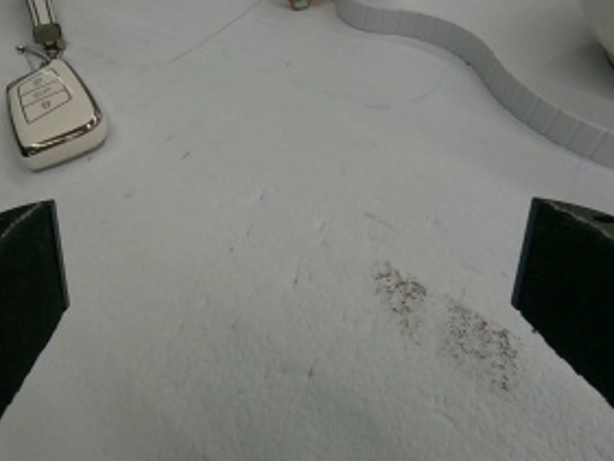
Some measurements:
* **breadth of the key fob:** 4 centimetres
